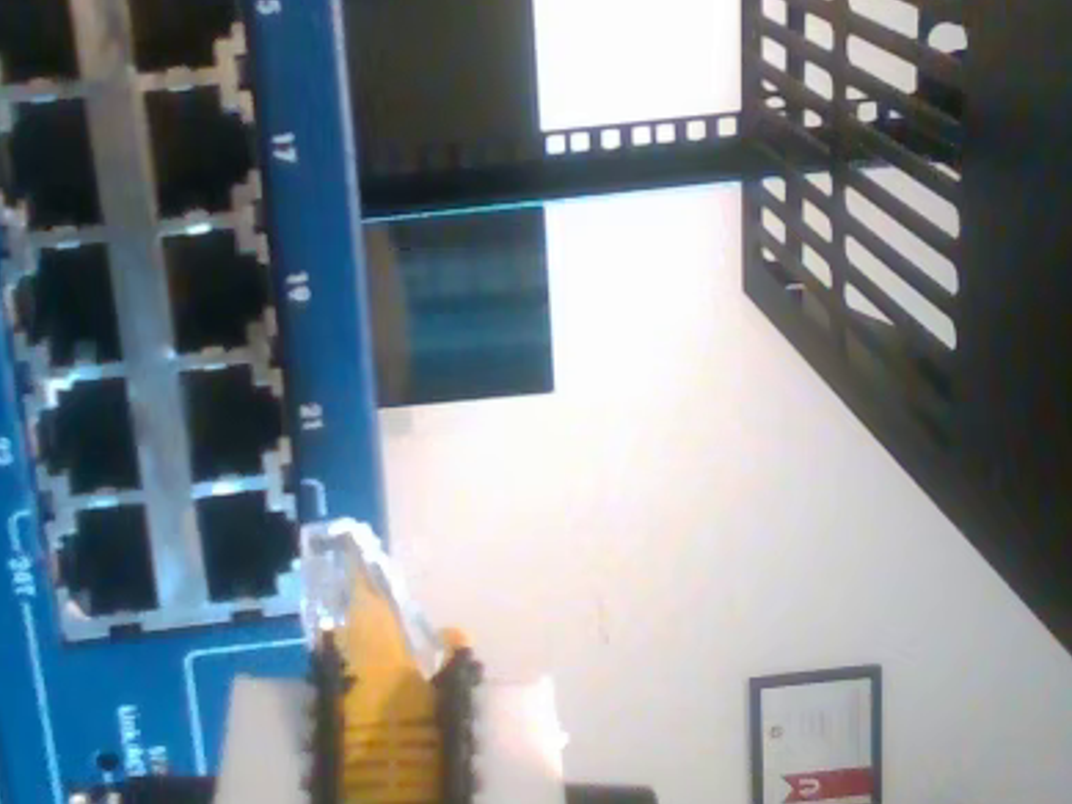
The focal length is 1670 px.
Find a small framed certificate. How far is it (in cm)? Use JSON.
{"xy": [814, 722], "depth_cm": 380.7}
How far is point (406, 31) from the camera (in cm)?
100.9
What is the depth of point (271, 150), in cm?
16.2
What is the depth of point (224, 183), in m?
0.164
